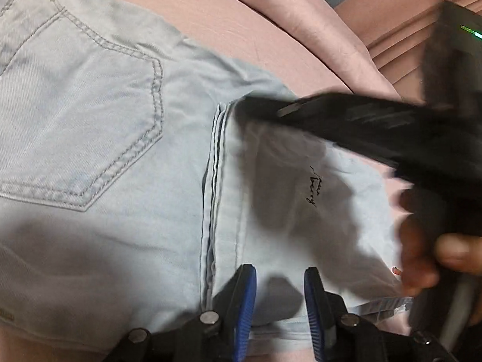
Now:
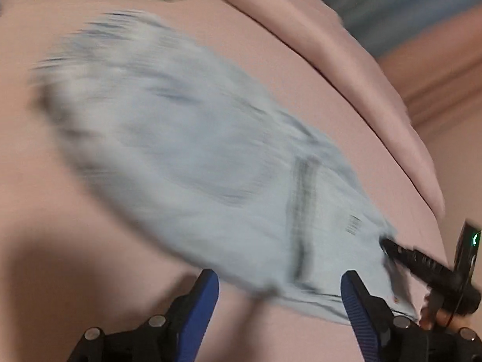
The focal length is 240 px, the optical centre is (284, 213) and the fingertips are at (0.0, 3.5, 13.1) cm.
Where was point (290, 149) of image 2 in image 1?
[201, 93]
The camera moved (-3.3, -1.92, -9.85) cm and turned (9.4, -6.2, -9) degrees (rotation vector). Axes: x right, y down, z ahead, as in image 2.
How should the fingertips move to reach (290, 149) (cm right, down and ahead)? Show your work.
In image 1: (201, 93)
Lens distortion: too large to triangulate
Depth ≈ 25.6 cm
Right of the camera ≈ 0.7 cm
Down from the camera ≈ -7.1 cm
From the fingertips = (right, down, depth) − fingertips = (0.7, -7.1, 25.6) − (0.0, 3.5, 13.1) = (0.7, -10.6, 12.5) cm
Between the fingers? no
